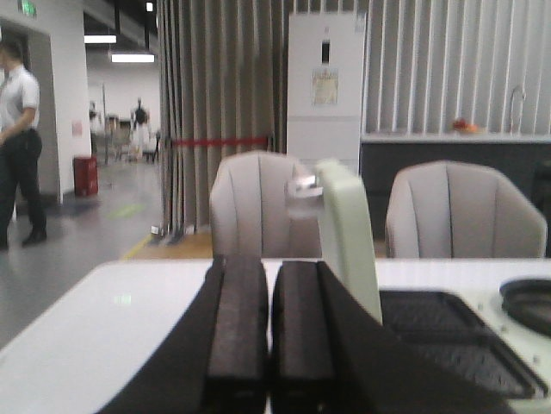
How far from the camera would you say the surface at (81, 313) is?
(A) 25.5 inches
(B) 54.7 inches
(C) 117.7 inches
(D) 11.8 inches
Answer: A
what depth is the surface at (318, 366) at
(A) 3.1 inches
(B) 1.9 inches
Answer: A
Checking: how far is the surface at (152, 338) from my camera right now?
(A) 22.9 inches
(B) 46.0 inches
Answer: A
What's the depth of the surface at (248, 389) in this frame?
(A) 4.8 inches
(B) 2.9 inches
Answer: B
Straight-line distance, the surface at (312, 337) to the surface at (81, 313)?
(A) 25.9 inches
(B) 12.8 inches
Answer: A
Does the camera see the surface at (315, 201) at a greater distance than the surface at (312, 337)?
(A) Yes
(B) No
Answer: A
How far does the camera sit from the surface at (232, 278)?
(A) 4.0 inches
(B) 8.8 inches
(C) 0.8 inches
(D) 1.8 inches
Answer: A
